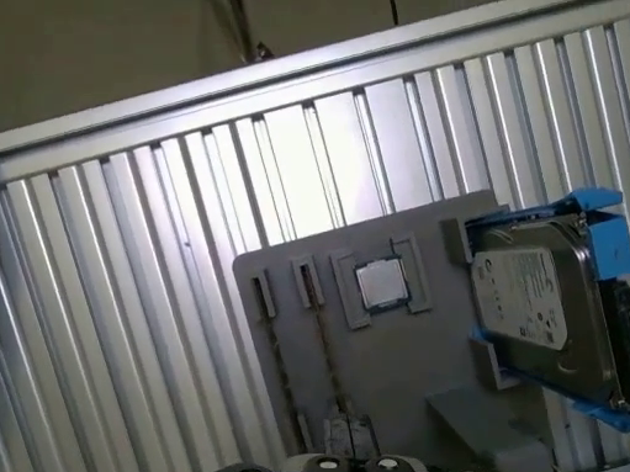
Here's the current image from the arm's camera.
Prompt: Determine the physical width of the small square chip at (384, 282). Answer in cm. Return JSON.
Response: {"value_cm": 3.4}

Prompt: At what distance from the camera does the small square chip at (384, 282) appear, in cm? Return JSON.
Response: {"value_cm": 35.8}

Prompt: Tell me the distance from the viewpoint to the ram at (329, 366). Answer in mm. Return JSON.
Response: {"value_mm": 372}

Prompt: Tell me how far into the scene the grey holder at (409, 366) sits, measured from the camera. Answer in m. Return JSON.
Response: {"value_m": 0.375}

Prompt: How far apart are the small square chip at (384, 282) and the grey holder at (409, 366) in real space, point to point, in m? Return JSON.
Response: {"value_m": 0.070}

